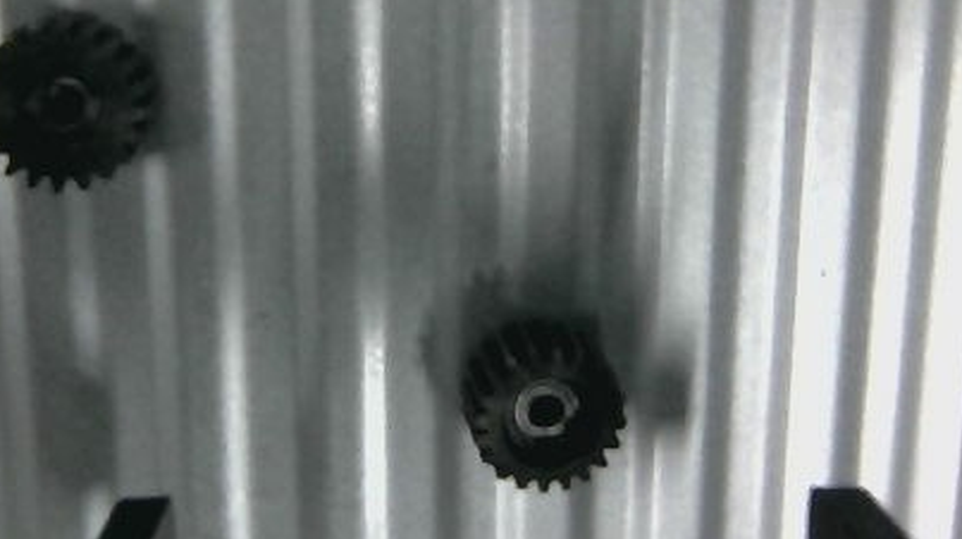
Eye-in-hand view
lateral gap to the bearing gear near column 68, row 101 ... Left: 5.3 cm.
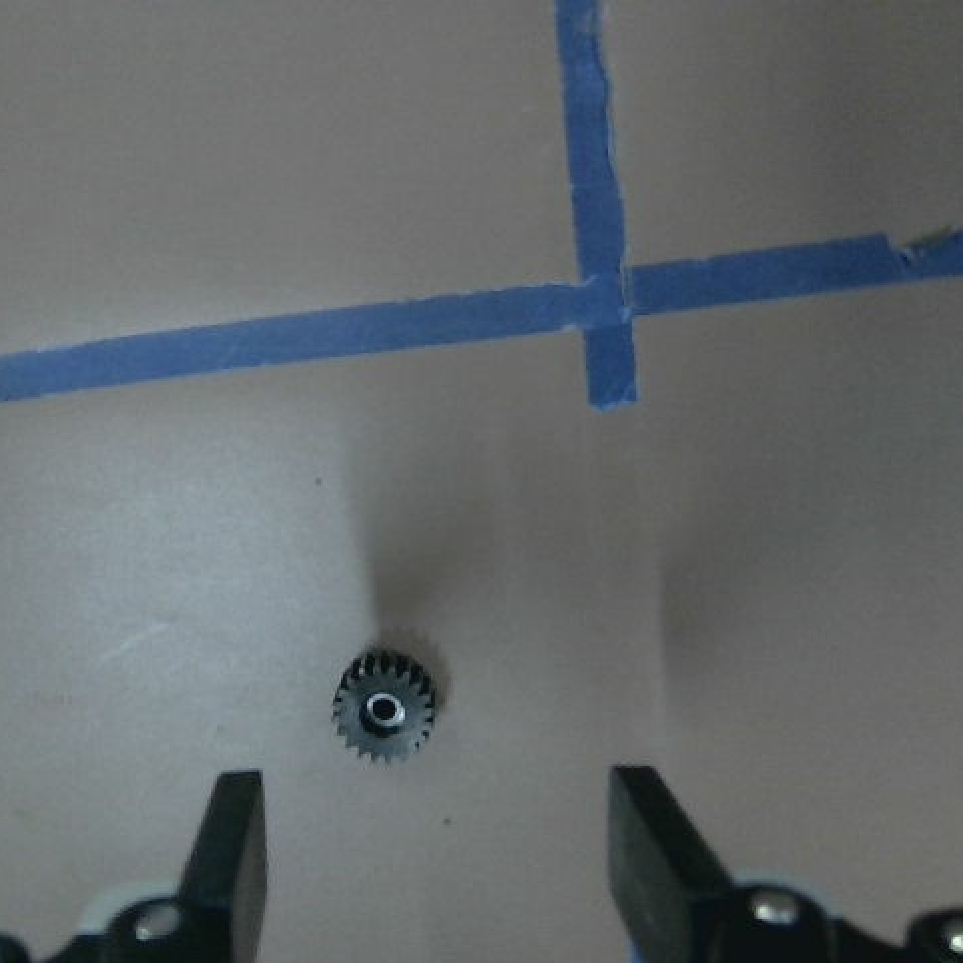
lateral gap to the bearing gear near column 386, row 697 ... Left: 0.7 cm.
